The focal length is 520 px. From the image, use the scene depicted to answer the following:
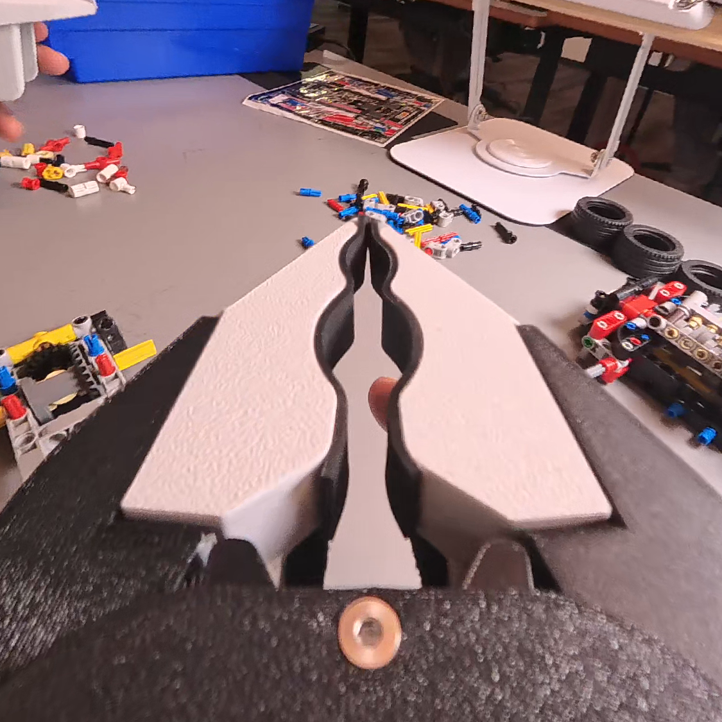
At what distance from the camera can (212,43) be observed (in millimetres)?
521

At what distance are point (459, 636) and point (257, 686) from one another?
19 mm

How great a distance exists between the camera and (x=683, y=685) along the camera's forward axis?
0.052 metres

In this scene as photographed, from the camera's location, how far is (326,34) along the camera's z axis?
383.1 cm

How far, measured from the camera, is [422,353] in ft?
0.294

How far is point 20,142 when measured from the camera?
381 mm

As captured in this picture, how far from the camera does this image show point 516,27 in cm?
166.4

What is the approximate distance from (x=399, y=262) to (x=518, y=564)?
6.6 centimetres

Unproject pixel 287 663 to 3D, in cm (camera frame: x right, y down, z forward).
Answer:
(-0.7, 2.7, 5.3)

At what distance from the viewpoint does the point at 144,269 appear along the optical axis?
0.293 metres

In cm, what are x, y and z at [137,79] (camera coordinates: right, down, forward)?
(-23.8, -30.4, 51.1)

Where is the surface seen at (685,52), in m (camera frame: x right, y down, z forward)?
(0.839, -0.799, 1.186)

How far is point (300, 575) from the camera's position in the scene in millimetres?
190

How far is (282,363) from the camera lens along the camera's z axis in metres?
0.088
